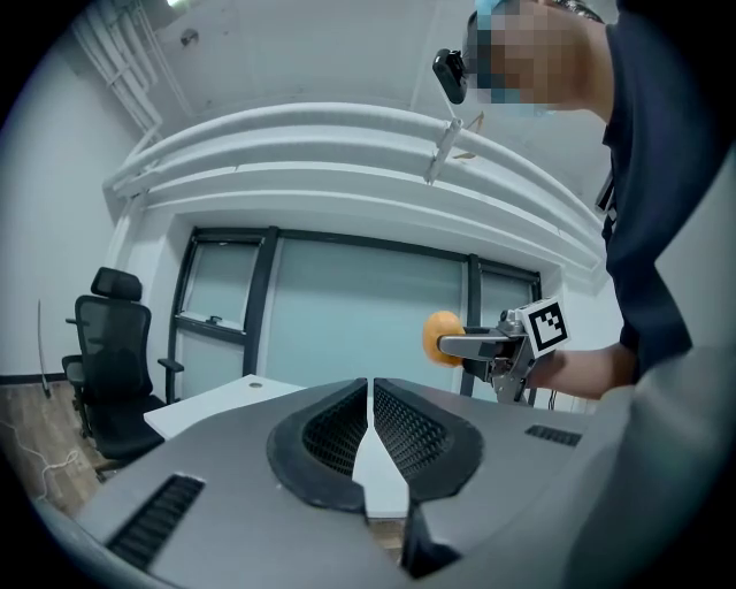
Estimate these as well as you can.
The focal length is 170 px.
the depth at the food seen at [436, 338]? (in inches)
around 9.9 in
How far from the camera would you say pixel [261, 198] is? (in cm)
around 105.6 cm
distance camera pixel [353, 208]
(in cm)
around 107.7 cm
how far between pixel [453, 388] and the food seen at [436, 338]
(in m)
around 1.376 m
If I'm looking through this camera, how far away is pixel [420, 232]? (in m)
around 1.197 m
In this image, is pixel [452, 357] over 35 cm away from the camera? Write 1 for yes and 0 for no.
0
